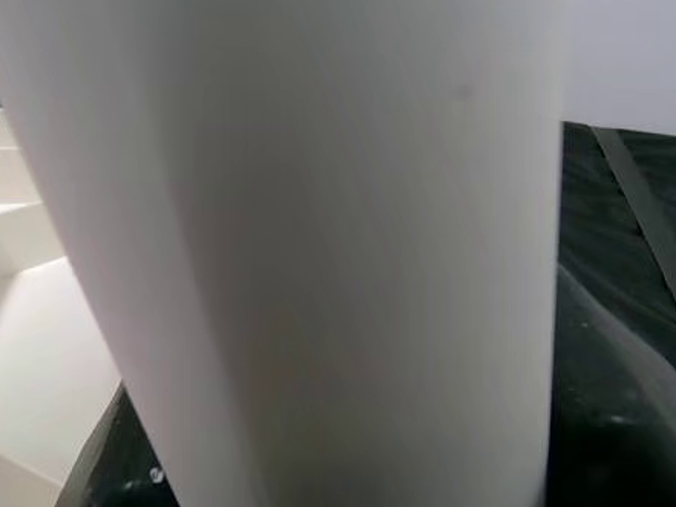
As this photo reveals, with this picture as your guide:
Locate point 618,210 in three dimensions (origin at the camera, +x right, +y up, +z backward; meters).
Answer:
(0.191, 0.030, -0.438)

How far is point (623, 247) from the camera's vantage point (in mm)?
411

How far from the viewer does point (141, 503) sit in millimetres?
60

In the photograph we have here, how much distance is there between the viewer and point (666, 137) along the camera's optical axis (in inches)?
17.77

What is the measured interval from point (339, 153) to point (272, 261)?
0.037 ft

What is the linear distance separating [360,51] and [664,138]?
466mm

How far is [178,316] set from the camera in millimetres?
59

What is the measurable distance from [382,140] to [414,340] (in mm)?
20

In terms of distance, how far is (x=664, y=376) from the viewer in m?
0.07

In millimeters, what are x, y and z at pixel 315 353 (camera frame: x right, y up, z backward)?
(-2, -9, -59)

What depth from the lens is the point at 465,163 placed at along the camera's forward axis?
0.06m

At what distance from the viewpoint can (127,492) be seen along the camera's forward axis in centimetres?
6.0

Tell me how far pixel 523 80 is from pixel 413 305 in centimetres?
2.3

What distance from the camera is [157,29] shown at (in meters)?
0.05

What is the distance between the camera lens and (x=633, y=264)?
39.6 cm

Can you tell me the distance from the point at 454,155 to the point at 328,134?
0.039ft

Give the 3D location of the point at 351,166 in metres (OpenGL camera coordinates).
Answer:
(0.001, 0.007, -0.053)
